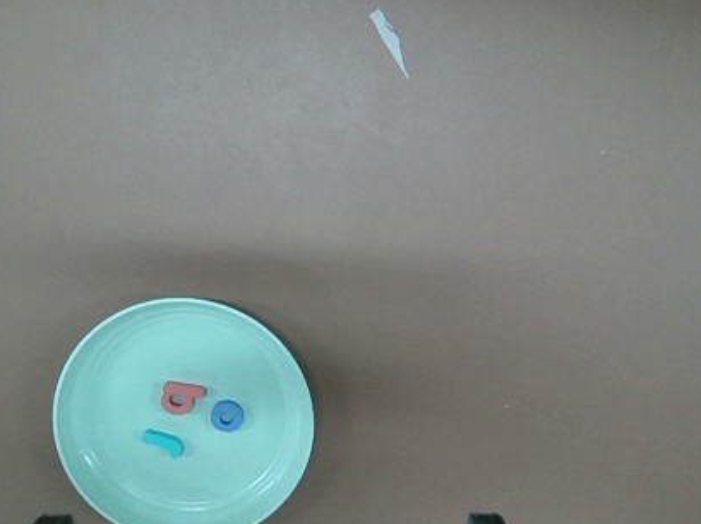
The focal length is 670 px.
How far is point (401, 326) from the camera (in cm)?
52.4
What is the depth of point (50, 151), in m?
0.49
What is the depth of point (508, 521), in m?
0.55
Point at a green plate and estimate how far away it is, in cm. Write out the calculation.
Location: (204, 494)
Edges: (53, 421), (312, 421)
Apparent size = 312 - 53 = 259 px
Physical size ≈ 19.7 cm
Distance = focal length · physical size / apparent size = 670 · 19.7 / 259 = 51.0 cm
